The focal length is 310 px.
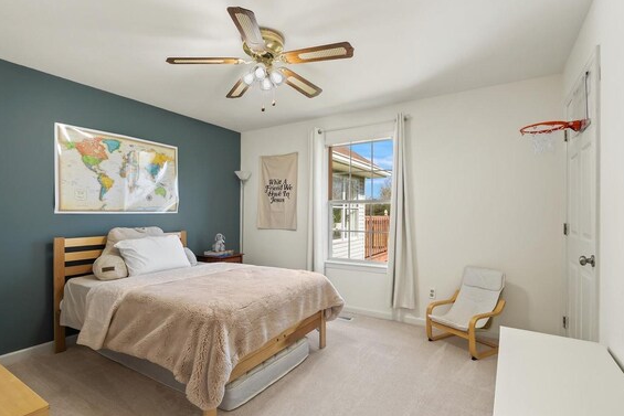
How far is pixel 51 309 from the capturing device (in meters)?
2.83

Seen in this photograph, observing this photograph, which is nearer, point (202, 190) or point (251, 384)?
point (251, 384)

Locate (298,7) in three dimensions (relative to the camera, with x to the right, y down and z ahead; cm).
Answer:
(-9, -128, 201)

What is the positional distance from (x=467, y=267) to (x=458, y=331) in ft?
2.41

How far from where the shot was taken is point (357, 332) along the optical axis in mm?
3435

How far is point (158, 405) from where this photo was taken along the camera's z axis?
204cm

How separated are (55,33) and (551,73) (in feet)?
13.8

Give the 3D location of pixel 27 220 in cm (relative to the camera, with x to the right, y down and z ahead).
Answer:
(-257, 11, 270)

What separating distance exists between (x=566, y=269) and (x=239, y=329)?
2804 millimetres

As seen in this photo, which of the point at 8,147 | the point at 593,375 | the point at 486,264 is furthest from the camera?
the point at 486,264

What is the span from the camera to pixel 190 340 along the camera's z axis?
1824 millimetres

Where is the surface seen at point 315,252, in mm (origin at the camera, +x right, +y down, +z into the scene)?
(33, 603, 4295)

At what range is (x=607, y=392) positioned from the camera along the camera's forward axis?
1.20m

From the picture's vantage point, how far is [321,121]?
173 inches

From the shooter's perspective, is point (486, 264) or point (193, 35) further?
point (486, 264)

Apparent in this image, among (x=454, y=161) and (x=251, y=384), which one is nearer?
(x=251, y=384)

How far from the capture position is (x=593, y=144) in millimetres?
1936

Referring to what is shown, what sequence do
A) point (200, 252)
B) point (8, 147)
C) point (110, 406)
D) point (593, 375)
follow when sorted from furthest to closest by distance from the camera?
point (200, 252) > point (8, 147) > point (110, 406) > point (593, 375)

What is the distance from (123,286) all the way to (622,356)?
2996 millimetres

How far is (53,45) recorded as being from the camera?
2373mm

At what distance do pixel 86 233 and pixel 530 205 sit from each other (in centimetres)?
445

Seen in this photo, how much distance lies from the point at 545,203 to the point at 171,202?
4.10m

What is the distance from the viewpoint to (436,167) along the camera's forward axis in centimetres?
365
